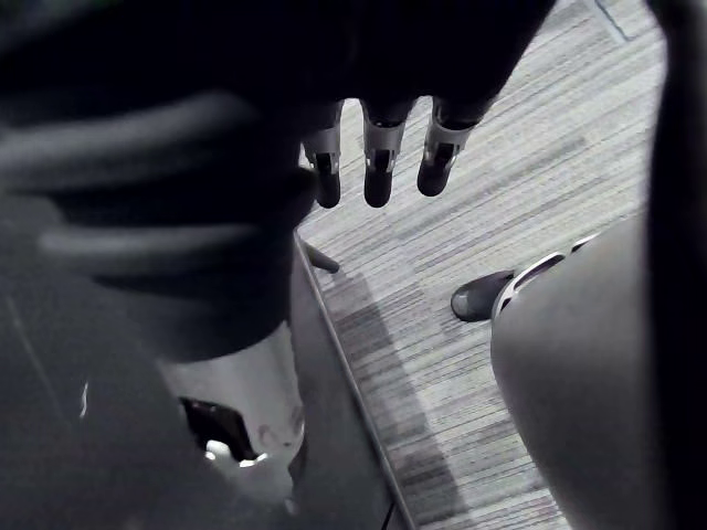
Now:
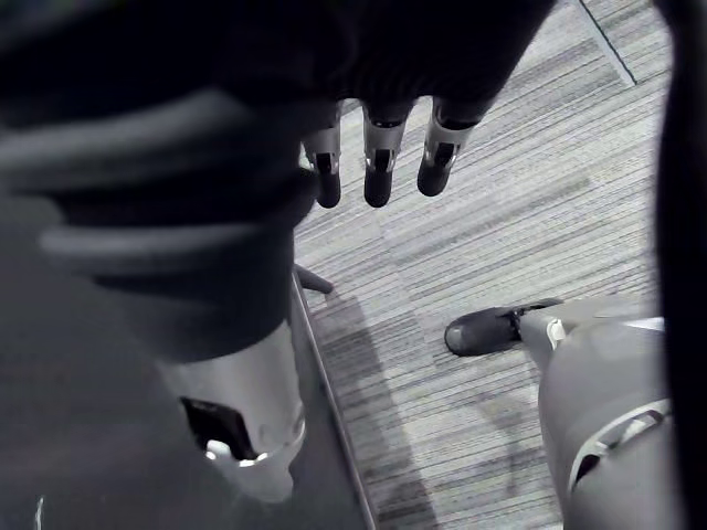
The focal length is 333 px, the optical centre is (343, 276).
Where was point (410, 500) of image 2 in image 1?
[428, 465]
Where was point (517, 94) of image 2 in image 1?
hidden
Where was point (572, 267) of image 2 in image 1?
[573, 226]
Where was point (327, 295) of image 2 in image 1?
[334, 274]
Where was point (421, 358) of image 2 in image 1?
[429, 327]
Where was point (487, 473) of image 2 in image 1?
[502, 432]
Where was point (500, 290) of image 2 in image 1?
[503, 255]
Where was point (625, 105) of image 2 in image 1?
[617, 62]
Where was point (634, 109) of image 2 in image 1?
[626, 66]
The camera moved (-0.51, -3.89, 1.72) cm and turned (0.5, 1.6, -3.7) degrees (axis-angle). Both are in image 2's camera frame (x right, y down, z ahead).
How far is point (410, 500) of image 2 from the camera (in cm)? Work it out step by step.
Match in image 1: (428, 465)
Lens distortion: small
With the camera's turn undone = (428, 465) rotated by (-0.5, -1.6, 3.7) degrees = (406, 472)
Disparity in y = 472 − 500 = -28 px
Pixels from centre = 472 − 276 = 196 px
Depth = (focal length × move down − pixels from centre × move ahead) / disparity = (333 × (-3.89) − 196 × 1.72) / (-28) = (-1295.37 − 337.12) / (-28) = -1632.49 / (-28) = 58.3 cm
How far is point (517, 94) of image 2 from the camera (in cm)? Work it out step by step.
Match in image 1: hidden, so can't triangulate
Depth by eye ≈ 60.0 cm
